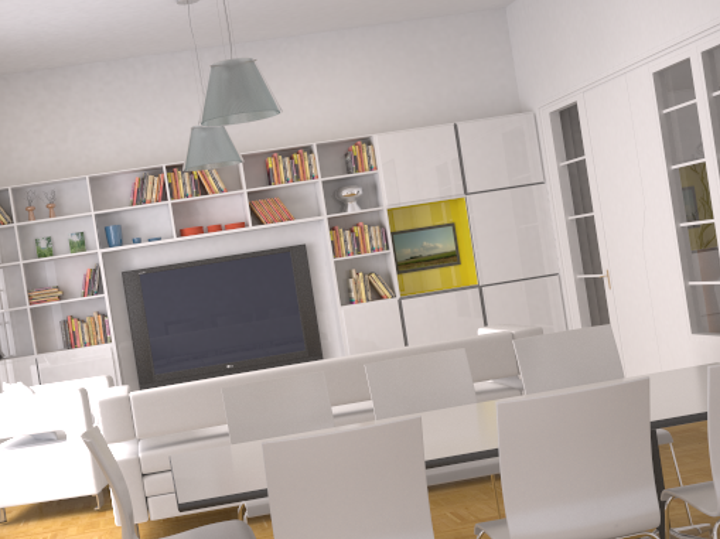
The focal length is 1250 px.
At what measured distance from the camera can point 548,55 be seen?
10866mm

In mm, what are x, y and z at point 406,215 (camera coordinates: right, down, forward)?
(421, -489, 11490)

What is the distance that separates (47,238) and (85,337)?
97 cm

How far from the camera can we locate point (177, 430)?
23.1 ft

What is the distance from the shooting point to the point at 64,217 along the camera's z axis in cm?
1068

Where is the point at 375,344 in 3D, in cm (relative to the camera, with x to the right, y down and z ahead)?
(13, 66, 1111)

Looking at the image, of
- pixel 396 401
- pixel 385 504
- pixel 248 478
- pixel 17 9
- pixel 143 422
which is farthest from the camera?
pixel 17 9

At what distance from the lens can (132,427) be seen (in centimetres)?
699

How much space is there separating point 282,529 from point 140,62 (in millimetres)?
8154

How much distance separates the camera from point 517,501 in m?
3.79

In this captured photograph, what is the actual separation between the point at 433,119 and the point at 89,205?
324cm

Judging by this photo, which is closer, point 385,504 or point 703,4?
point 385,504

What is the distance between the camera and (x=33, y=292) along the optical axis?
10.7m

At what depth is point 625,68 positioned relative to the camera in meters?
9.28

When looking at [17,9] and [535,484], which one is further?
[17,9]

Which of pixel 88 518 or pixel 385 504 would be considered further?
pixel 88 518

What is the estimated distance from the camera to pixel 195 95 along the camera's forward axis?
443 inches

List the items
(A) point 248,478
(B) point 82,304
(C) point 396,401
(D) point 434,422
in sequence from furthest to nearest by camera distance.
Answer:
(B) point 82,304, (C) point 396,401, (D) point 434,422, (A) point 248,478

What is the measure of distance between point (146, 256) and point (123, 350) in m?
0.85

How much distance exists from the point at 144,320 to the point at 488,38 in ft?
13.4

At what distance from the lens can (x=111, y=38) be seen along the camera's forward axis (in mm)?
10206

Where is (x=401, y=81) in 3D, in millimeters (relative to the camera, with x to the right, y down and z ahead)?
(371, -1727, 11593)

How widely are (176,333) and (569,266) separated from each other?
3.51 metres
